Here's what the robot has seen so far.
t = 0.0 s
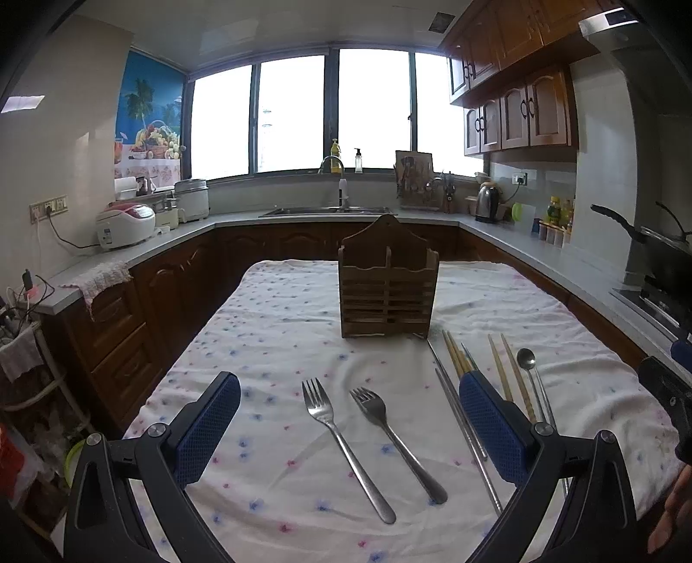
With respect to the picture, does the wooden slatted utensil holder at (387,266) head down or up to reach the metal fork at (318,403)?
Down
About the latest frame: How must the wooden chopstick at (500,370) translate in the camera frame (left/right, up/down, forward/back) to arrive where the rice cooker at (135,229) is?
124.7 cm to the left, 42.3 cm up, 61.7 cm forward
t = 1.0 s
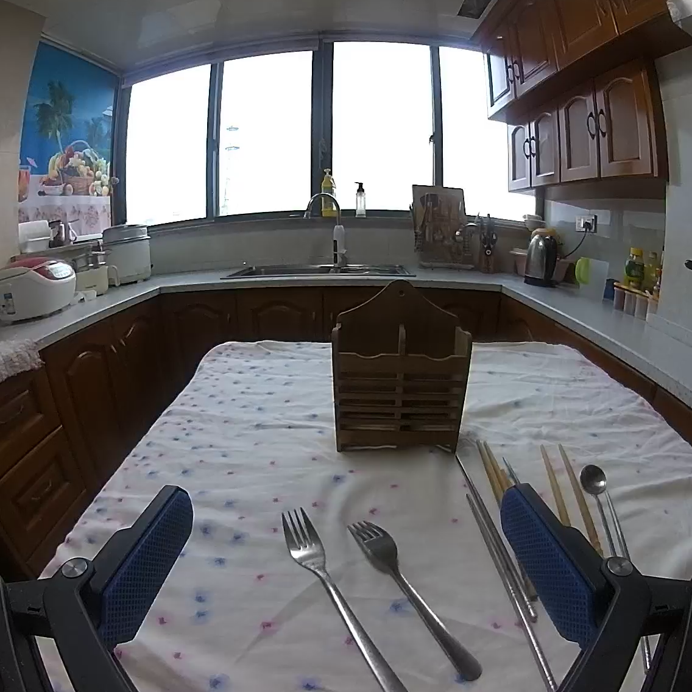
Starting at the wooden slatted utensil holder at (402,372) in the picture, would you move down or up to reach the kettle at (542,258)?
Up
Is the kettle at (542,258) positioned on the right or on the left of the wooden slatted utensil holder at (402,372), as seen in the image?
Right
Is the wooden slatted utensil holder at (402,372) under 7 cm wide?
No
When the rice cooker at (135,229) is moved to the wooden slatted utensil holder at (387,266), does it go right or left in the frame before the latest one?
Right
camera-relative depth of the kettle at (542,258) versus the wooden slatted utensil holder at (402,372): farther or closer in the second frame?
Farther
